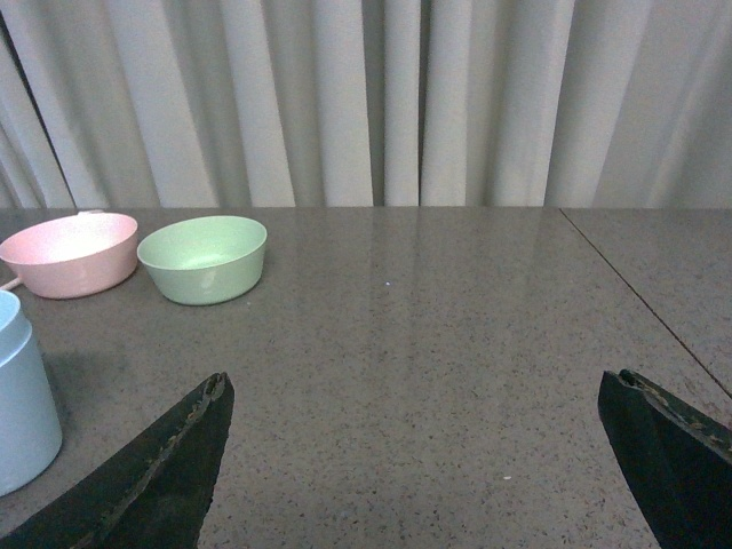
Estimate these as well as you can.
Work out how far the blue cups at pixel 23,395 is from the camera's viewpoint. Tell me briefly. I'd estimate 0.237m.
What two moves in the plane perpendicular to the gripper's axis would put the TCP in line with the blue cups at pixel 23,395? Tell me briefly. Move 0.189m left and 0.102m down.
